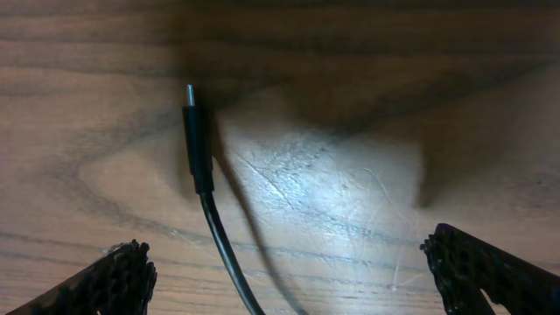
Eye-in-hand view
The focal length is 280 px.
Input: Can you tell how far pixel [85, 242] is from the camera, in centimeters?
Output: 14 cm
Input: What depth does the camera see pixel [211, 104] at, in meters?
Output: 0.10 m
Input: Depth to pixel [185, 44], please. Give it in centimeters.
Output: 9 cm
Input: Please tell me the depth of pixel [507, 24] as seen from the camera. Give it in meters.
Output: 0.08 m
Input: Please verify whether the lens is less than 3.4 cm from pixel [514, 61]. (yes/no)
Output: No
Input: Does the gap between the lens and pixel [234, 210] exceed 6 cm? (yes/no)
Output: Yes
